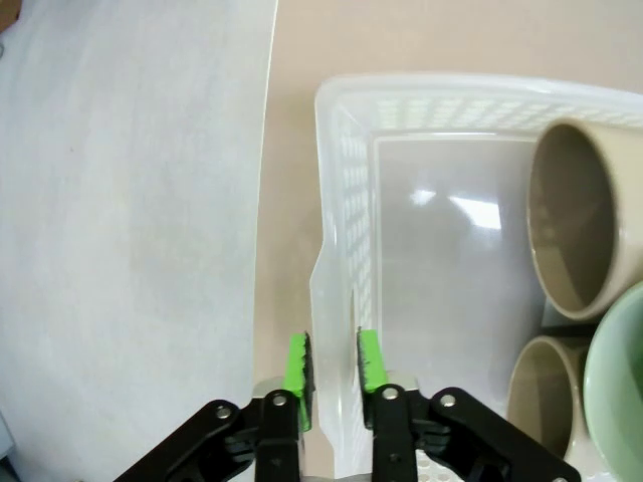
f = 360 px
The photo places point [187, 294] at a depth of 1221 millimeters.
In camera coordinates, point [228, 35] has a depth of 983 millimeters.
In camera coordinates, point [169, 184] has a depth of 1142 millimeters.
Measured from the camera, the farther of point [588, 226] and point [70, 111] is point [70, 111].
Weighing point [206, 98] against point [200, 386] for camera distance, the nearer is point [206, 98].
